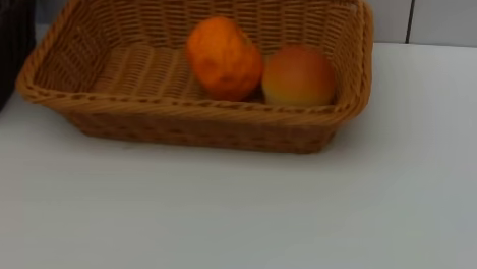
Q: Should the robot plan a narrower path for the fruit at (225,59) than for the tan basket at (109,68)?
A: Yes
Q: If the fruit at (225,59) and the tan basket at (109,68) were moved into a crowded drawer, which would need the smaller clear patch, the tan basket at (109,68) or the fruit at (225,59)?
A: The fruit
